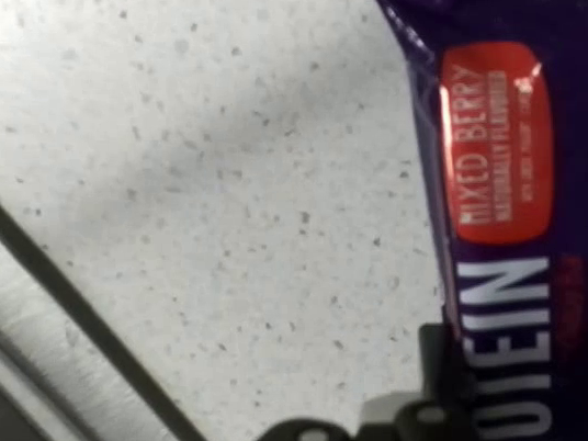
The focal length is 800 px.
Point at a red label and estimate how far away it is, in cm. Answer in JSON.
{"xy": [496, 116], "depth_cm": 13.3}
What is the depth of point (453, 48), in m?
0.130
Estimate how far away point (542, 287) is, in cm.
14.5
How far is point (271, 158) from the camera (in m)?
0.222
